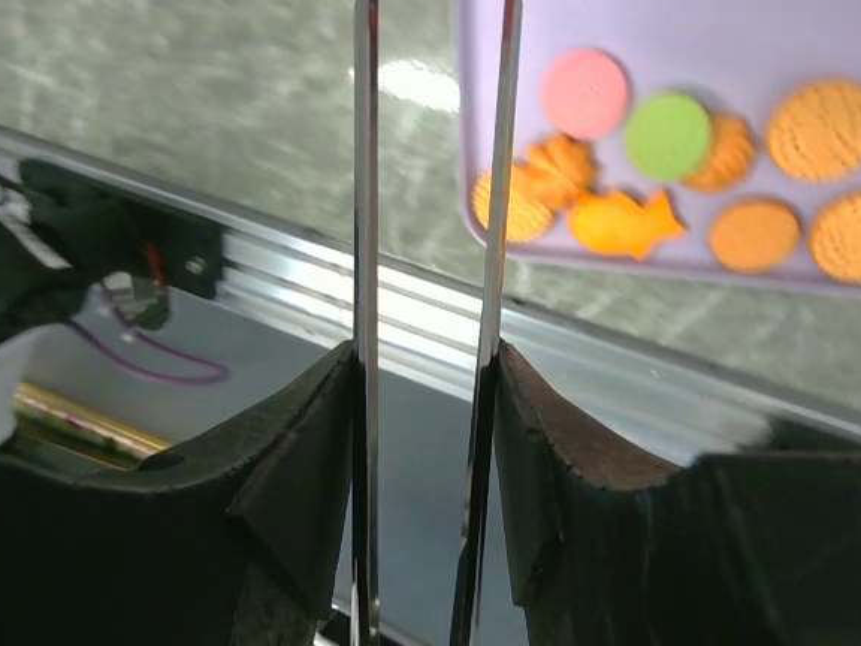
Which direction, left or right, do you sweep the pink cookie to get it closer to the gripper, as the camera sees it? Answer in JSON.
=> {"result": "left"}
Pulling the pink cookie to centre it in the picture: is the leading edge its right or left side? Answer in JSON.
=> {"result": "left"}
